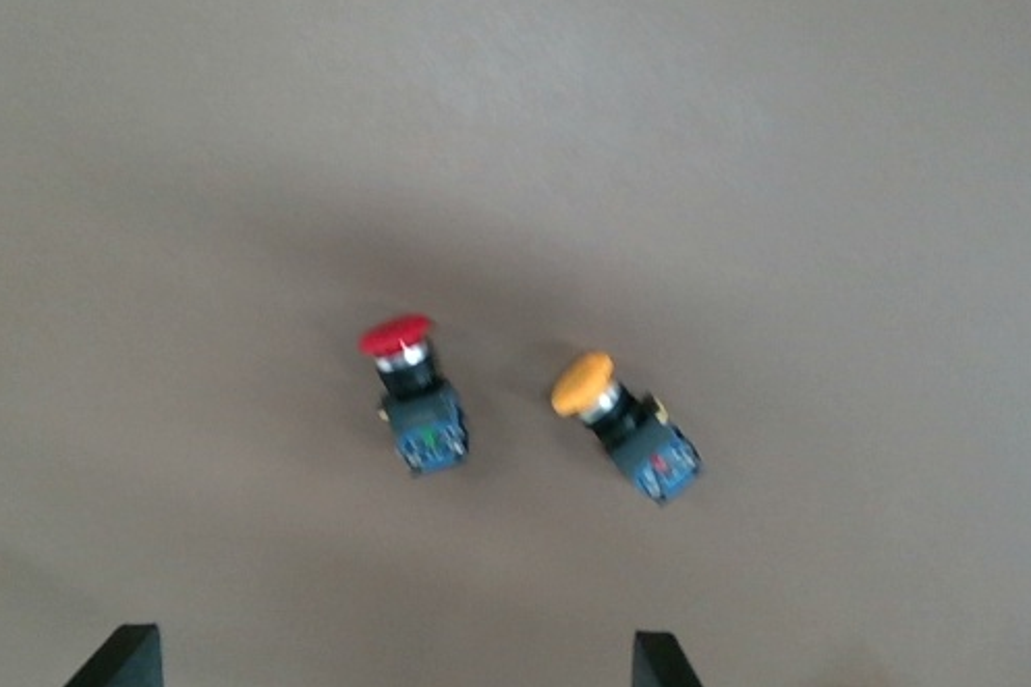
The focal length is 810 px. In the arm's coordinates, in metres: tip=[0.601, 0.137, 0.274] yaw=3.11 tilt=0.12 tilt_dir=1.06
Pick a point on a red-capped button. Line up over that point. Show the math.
Red-capped button: at (403, 333)
Where the gripper would land: (460, 356)
Gap right in the image ≈ -0.028 m
Gap up in the image ≈ 0.017 m
Image right, in the arm's axes = (cos(yaw), sin(yaw)) = (cos(3.11), sin(3.11)) = (-1.000, 0.032)
Image up, in the arm's axes = (-sin(yaw), cos(yaw)) = (-0.032, -1.000)
Move = gap right * image right + gap up * image up = -0.028 * (-1.000, 0.032) + 0.017 * (-0.032, -1.000) = (0.027, -0.018) m
New position = tip + move = (0.601, 0.137) + (0.027, -0.018) = (0.628, 0.119) m
Distance to move = sqrt(0.027^2 + (-0.018)^2) = 0.032 m
Lined up before moving (within 0.02 m)? 0.032 >= 0.02, so no
